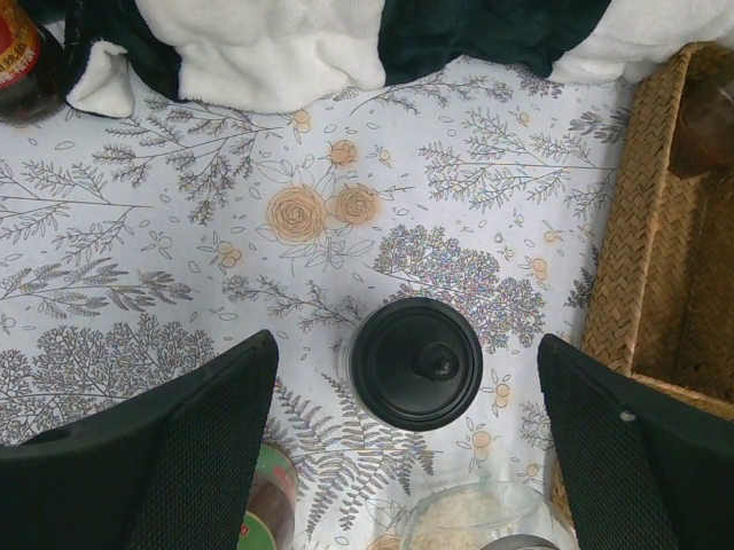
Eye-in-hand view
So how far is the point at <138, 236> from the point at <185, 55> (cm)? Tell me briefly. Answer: 12.1 centimeters or so.
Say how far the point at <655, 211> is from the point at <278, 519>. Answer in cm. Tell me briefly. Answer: Straight line: 29.0 centimeters.
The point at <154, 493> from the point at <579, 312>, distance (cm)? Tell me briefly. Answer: Looks like 33.2 centimeters.
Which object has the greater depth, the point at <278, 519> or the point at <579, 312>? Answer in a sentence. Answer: The point at <579, 312> is deeper.
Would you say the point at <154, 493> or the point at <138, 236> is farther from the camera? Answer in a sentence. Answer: The point at <138, 236> lies farther out.
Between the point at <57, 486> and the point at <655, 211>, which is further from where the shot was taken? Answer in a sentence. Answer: That's the point at <655, 211>.
